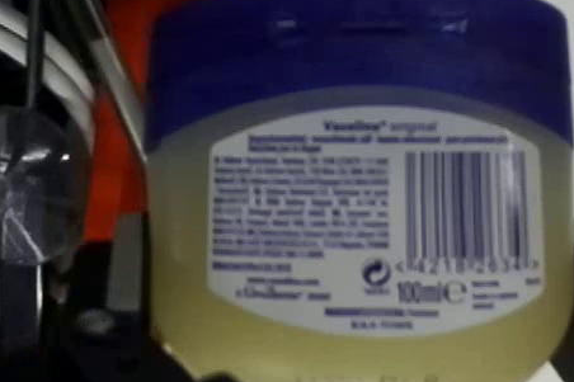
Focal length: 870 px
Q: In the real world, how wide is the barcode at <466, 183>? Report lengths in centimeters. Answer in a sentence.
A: I'd estimate 2.0 centimetres.
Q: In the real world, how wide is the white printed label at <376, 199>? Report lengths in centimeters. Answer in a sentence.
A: I'd estimate 3.5 centimetres.
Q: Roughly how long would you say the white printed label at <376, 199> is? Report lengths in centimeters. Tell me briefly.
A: Looks like 5.1 centimetres.
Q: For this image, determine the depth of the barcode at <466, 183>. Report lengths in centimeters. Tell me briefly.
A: 13.3 centimetres or so.
